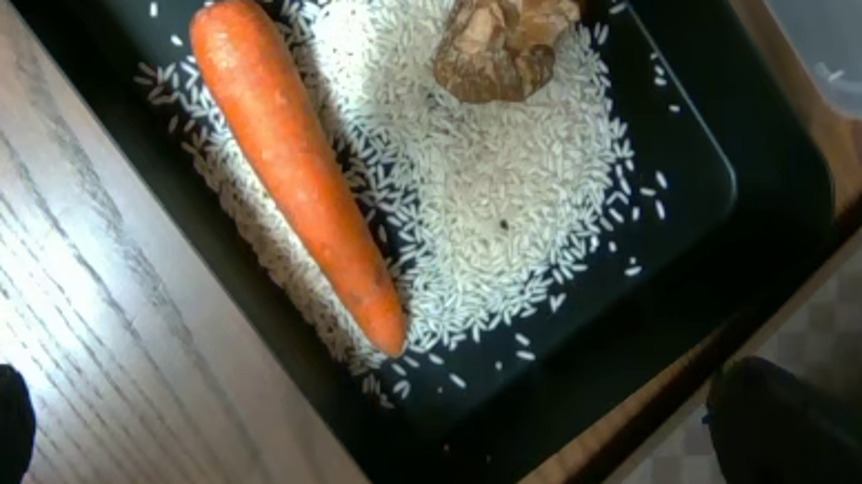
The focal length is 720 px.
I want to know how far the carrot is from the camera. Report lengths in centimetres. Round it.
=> 23 centimetres
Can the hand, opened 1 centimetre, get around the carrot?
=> No
